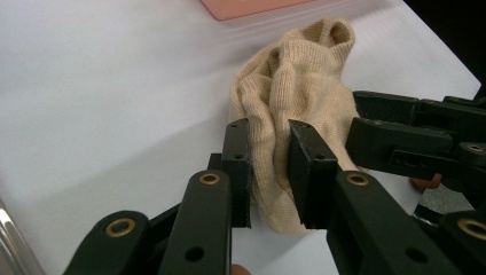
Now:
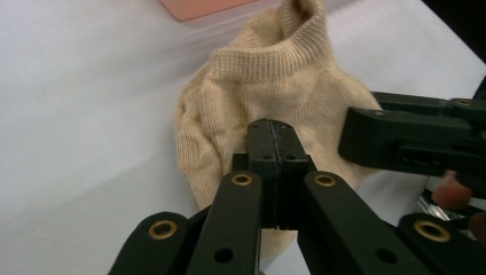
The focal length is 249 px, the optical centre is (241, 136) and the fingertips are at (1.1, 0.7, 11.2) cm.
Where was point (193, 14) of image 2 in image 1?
[230, 14]
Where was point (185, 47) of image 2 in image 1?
[223, 43]
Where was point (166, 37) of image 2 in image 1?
[207, 33]
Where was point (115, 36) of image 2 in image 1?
[165, 28]
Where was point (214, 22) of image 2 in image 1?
[247, 23]
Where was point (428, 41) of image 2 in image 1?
[428, 56]
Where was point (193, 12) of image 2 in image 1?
[231, 12]
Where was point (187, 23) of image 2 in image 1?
[224, 22]
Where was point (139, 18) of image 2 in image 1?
[184, 16]
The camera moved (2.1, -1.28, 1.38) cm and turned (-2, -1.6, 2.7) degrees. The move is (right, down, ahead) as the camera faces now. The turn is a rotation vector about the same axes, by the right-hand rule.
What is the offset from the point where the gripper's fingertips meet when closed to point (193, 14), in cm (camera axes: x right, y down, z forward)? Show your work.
In image 1: (230, 14)
Lens distortion: small
Corrected for the turn = (230, 14) rotated by (2, 1.6, -2.7) degrees = (231, 4)
Shift in x = 231 - 193 = 38 px
Pixels from centre = 231 - 241 = -10 px
Depth = (focal length * move right - pixels from centre * move ahead) / shift = (249 * 2.1 - (-10) * 1.38) / 38 = (522.9 - (-13.8)) / 38 = 536.7 / 38 = 14.1 cm
Right of the camera = (x - centre x) * depth / focal length = (193 - 241) * 14.1 / 249 = -2.7 cm
Down from the camera = (y - centre y) * depth / focal length = (14 - 136) * 14.1 / 249 = -6.9 cm
From the fingertips = (right, down, depth) - fingertips = (-2.7, -6.9, 14.1) - (1.1, 0.7, 11.2) = (-3.8, -7.6, 2.9) cm
Is that point where the fingertips would close? no
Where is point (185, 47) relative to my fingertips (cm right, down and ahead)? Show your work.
In image 1: (223, 43)
Lens distortion: small
Corrected for the turn = (223, 43) rotated by (2, 1.6, -2.7) degrees = (225, 34)
Shift in x = 225 - 185 = 40 px
Pixels from centre = 225 - 241 = -16 px
Depth = (focal length * move right - pixels from centre * move ahead) / shift = (249 * 2.1 - (-16) * 1.38) / 40 = (522.9 - (-22.08)) / 40 = 544.98 / 40 = 13.6 cm
Right of the camera = (x - centre x) * depth / focal length = (185 - 241) * 13.6 / 249 = -3.1 cm
Down from the camera = (y - centre y) * depth / focal length = (47 - 136) * 13.6 / 249 = -4.9 cm
From the fingertips = (right, down, depth) - fingertips = (-3.1, -4.9, 13.6) - (1.1, 0.7, 11.2) = (-4.2, -5.6, 2.4) cm
Is that point where the fingertips would close? no
